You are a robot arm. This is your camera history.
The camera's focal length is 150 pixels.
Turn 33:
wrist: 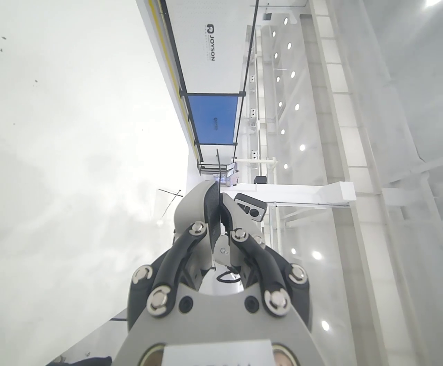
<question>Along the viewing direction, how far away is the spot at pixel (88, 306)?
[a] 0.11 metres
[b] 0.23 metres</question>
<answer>[b]</answer>
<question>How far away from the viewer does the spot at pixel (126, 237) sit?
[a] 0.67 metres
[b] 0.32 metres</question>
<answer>[b]</answer>
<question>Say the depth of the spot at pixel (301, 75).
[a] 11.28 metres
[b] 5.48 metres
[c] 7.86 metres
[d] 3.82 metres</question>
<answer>[d]</answer>
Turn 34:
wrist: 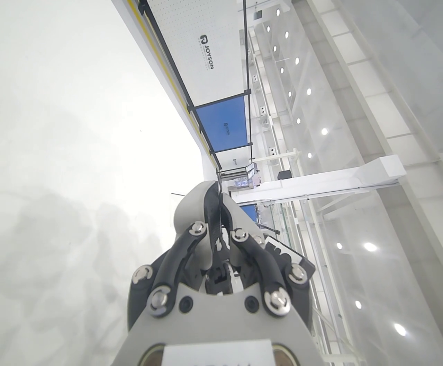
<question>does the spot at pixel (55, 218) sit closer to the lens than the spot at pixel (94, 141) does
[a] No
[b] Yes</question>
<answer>[b]</answer>
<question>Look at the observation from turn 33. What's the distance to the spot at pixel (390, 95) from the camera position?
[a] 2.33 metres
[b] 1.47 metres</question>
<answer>[a]</answer>
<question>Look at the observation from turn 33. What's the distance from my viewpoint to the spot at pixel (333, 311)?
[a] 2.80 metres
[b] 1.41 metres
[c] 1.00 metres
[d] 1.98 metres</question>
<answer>[a]</answer>
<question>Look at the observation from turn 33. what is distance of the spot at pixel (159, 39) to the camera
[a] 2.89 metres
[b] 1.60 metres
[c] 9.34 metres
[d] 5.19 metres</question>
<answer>[b]</answer>
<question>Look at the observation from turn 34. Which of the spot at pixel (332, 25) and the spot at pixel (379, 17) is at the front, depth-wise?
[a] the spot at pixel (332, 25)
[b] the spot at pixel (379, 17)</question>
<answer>[b]</answer>
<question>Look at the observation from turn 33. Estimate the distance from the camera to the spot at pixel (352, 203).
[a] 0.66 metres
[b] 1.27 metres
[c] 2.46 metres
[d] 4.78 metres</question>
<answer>[c]</answer>
